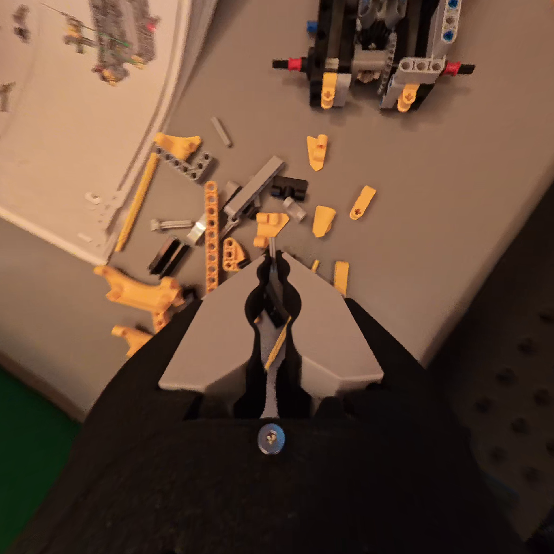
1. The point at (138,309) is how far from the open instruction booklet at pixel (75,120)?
approx. 15.3 centimetres
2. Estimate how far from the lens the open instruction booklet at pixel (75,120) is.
approx. 17.9 centimetres
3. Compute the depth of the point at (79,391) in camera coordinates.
approx. 18.4 centimetres
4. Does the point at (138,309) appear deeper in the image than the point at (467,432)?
yes
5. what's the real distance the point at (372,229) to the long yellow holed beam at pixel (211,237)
approx. 11.4 centimetres
